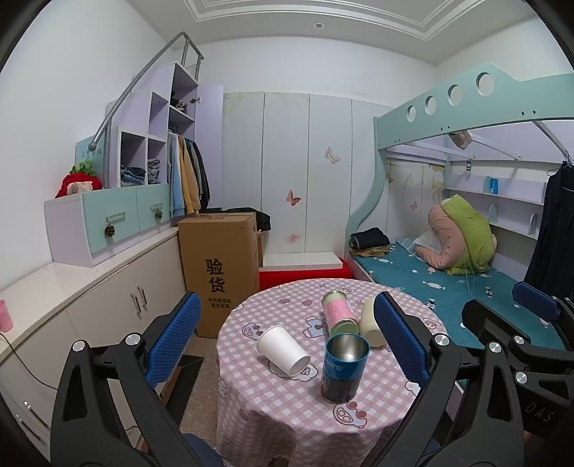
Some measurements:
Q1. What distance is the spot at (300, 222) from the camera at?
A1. 194.8 cm

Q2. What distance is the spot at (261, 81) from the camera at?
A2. 166.2 cm

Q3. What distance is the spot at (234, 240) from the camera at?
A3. 120.4 cm

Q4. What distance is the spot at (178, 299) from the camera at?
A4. 117.3 cm

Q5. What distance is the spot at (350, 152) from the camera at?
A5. 183.4 cm

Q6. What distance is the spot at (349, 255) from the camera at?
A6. 187.9 cm

